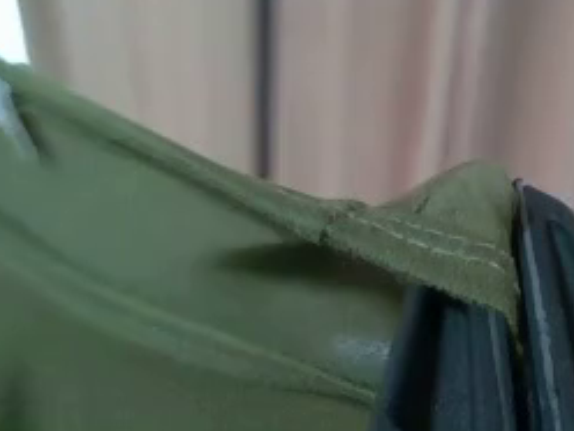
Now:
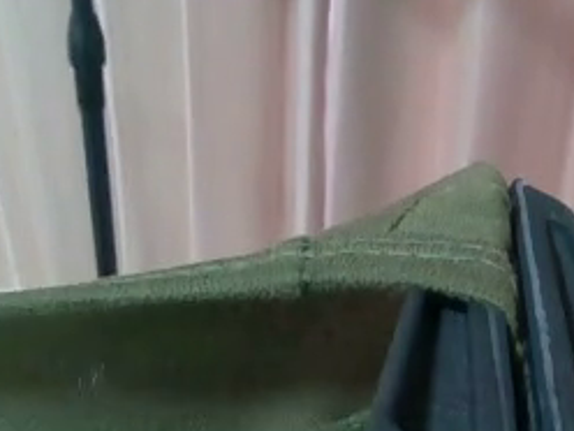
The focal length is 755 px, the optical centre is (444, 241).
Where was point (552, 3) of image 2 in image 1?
out of view
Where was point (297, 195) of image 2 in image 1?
[436, 89]
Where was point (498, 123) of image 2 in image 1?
out of view
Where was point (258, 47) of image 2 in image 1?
out of view
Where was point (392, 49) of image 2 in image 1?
out of view
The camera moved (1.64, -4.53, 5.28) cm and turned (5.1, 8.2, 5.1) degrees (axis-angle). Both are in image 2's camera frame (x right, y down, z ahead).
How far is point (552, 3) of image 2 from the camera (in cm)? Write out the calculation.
Match in image 1: out of view, so can't triangulate
Estimated depth ~ 69.6 cm
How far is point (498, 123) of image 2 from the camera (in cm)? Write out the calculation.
Match in image 1: out of view, so can't triangulate
Estimated depth ~ 77.4 cm
